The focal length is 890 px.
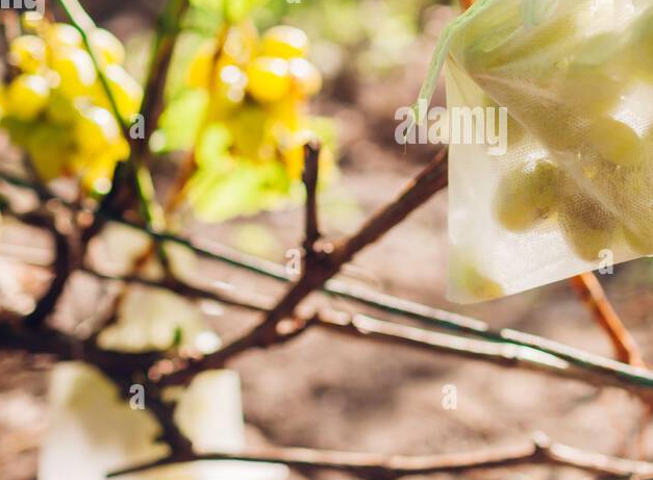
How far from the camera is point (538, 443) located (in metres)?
0.59

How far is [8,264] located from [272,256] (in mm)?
951

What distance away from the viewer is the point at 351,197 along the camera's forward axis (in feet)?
7.19

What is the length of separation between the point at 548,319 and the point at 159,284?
1.22m

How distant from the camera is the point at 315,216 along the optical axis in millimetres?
557

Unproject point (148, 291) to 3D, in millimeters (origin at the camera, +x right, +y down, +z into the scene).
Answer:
(-150, 42, 803)

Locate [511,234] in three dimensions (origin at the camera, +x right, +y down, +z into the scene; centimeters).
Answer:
(9, 0, 44)

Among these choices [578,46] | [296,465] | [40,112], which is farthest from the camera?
[40,112]

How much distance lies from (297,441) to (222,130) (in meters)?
0.72

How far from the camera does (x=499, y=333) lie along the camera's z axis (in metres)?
0.57

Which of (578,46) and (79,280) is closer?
(578,46)

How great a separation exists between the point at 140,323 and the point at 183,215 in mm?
119

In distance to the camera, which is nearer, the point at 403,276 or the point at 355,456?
the point at 355,456

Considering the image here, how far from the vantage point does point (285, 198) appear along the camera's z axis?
0.88m

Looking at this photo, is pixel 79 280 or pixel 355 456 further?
pixel 79 280

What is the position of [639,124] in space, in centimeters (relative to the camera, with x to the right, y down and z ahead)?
(14, -5, 39)

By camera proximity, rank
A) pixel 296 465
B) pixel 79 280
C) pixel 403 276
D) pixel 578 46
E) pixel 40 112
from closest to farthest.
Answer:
pixel 578 46
pixel 296 465
pixel 40 112
pixel 79 280
pixel 403 276

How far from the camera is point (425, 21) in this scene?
3.04 metres

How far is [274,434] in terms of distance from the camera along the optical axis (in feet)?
4.77

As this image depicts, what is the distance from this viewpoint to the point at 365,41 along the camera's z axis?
9.68ft

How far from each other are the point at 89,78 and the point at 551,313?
1.28 meters

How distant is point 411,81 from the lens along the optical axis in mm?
2727

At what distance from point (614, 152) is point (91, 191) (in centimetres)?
47
